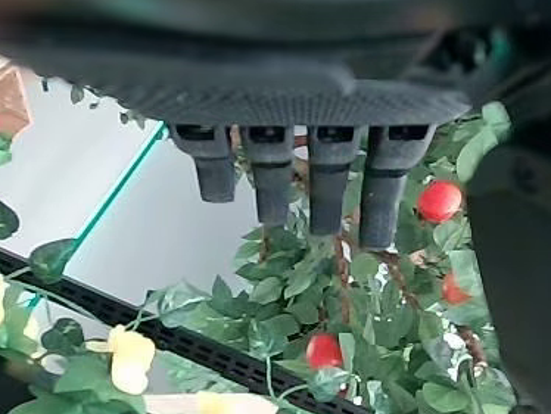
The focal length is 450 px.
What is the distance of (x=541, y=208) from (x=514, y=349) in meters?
0.03

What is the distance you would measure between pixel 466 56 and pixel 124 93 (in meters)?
0.04

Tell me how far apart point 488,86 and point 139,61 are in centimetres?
4.5

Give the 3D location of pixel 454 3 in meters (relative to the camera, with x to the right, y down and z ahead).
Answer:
(0.019, -0.021, 0.050)

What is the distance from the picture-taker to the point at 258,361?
584 millimetres

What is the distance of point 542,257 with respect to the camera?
6.4cm

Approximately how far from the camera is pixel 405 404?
57.3 cm

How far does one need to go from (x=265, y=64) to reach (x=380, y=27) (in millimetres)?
14

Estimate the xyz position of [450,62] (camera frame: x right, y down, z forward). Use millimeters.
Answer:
(22, -18, 58)

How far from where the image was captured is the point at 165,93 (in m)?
0.07

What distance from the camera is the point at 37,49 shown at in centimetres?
5.6

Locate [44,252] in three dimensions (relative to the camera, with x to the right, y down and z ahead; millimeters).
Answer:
(-222, 45, 444)

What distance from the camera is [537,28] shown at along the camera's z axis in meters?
0.05

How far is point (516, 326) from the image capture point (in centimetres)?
7.3

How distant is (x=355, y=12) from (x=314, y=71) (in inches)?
0.42

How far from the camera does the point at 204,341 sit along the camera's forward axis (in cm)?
58.3

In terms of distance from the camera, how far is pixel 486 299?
80 millimetres
